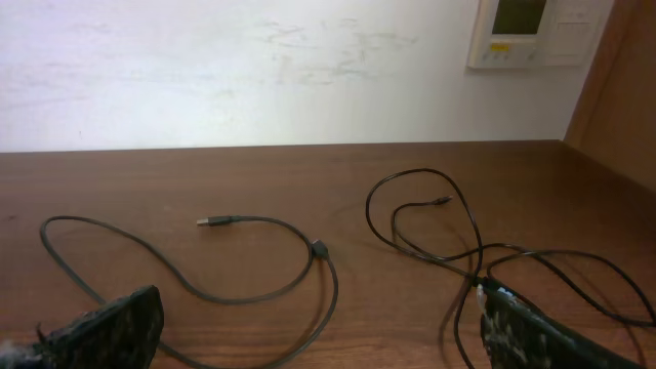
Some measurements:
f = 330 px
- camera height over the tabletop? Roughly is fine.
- 25 cm.
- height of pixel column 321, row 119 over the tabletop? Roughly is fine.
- 5 cm.
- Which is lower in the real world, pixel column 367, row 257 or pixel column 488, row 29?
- Pixel column 367, row 257.
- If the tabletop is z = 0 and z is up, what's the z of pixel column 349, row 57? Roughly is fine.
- 16 cm.
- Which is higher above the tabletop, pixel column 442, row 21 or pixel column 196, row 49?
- Pixel column 442, row 21.
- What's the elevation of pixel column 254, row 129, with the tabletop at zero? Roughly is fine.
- 3 cm.
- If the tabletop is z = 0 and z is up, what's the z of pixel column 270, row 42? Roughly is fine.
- 18 cm.
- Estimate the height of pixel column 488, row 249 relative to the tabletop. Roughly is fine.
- 0 cm.
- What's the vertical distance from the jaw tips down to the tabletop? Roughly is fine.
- 17 cm.
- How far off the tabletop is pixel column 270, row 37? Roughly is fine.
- 19 cm.
